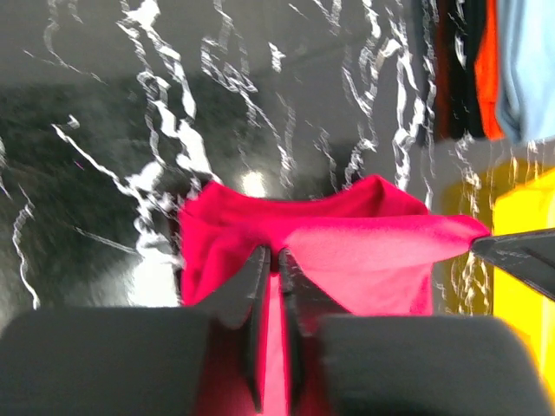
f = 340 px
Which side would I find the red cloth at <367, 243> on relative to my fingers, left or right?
Right

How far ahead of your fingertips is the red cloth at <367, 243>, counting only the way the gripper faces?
Around 2.4 centimetres

